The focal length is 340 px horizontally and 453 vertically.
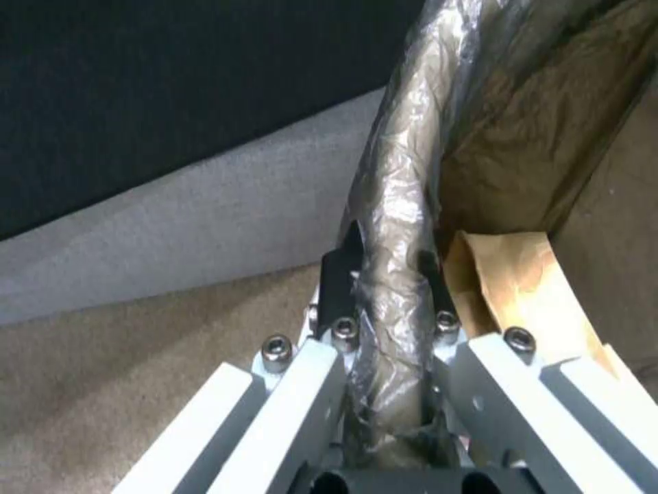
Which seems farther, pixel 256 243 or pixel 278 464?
pixel 256 243

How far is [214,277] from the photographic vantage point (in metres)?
0.399

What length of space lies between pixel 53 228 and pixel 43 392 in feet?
0.504

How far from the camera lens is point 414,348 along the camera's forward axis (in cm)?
9.6

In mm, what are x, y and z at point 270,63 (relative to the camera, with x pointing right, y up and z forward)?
(-40, 100, 237)

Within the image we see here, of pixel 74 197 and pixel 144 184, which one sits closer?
pixel 74 197

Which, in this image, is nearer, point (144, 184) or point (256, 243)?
point (144, 184)

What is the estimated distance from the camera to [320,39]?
24.6 cm

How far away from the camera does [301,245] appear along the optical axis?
1.300ft

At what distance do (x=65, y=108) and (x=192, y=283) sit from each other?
0.226 meters

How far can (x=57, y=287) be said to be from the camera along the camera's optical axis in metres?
0.343

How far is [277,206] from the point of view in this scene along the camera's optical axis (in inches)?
13.26

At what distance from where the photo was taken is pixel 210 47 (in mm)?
208

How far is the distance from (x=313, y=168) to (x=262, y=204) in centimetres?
5.8

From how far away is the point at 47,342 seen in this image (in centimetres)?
36.8

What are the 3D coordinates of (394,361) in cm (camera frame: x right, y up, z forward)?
(2.0, -2.4, 9.6)

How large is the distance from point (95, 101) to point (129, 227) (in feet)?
0.427

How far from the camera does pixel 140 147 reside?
0.744 ft

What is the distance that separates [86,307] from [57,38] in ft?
0.948

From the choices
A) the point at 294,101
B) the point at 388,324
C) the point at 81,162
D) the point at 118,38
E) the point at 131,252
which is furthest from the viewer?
the point at 131,252

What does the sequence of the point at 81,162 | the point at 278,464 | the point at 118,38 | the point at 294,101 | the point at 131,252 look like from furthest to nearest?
the point at 131,252, the point at 294,101, the point at 81,162, the point at 118,38, the point at 278,464

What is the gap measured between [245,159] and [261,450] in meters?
0.241

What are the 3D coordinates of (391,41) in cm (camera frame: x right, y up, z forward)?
(5.6, 13.3, 28.1)
